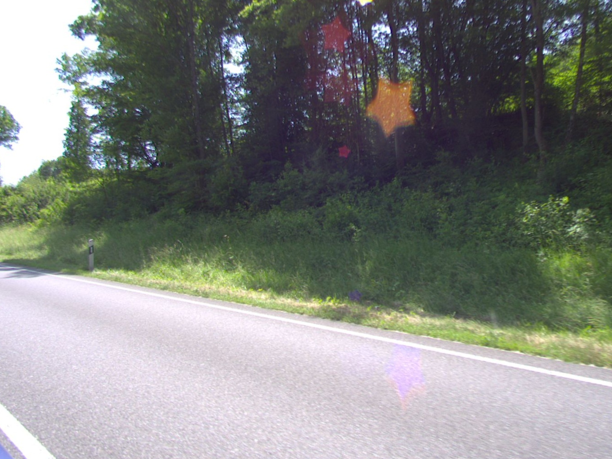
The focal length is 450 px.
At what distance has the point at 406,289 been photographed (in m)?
9.68

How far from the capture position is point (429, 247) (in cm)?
1203

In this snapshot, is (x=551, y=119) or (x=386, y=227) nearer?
(x=386, y=227)

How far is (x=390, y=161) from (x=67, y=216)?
3134cm

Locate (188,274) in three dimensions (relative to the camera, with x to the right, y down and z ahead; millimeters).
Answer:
(-3409, 1266, 13676)

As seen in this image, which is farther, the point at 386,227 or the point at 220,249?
the point at 220,249

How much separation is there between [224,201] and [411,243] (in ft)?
48.0

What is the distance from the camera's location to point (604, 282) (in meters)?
8.08

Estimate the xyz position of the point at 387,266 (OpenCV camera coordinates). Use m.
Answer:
(2.20, 0.96, 12.10)

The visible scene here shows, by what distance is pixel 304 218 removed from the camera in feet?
55.4

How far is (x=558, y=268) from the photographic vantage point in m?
8.95

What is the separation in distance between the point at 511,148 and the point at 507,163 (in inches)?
148

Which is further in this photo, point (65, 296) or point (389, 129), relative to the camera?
point (389, 129)

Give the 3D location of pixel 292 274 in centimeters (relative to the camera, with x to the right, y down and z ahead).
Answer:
(-35, 118, 1247)

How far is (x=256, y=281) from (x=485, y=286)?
5.55 m

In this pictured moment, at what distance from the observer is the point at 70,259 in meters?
21.4

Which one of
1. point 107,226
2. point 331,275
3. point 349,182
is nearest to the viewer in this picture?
point 331,275

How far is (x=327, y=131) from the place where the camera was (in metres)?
27.8

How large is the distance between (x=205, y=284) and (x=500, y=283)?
23.6 ft

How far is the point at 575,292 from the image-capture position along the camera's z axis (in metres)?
7.13

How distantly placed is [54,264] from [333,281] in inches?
549

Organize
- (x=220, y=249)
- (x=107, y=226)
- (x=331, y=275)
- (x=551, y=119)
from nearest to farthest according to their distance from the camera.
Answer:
(x=331, y=275) → (x=220, y=249) → (x=551, y=119) → (x=107, y=226)

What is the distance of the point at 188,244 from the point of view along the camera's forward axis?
69.6ft
